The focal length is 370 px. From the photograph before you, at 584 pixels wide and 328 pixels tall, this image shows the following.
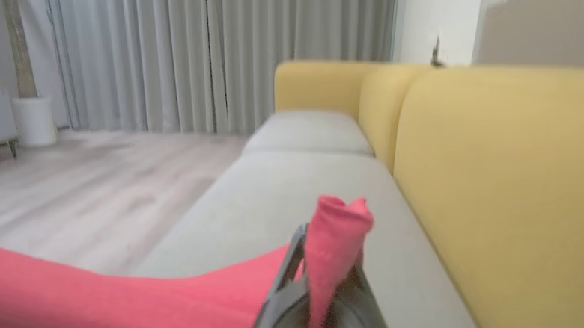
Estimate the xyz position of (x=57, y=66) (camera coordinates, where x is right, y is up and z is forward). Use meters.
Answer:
(-2.059, 0.853, 3.449)

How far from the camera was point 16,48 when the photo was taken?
2768 millimetres

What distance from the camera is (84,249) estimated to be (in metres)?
1.359

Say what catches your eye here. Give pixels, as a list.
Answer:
- garment (62, 310)

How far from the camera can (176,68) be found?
3.422 meters

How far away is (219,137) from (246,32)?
3.022ft

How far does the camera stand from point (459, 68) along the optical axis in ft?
3.381

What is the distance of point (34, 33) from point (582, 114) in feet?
12.558

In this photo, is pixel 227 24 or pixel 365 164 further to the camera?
pixel 227 24

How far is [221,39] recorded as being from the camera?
10.950 ft

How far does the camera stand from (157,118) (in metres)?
3.547

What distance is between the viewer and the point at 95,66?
3.460 metres

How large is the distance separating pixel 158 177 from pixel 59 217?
0.620 m

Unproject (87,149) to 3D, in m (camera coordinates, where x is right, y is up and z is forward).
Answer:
(-1.507, 0.104, 2.846)

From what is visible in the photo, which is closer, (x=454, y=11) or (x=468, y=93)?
(x=468, y=93)

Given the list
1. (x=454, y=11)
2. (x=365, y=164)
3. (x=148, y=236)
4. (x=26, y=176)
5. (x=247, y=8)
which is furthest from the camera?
(x=247, y=8)

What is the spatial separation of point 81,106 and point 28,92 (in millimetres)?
680

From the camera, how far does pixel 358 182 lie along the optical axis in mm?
1019
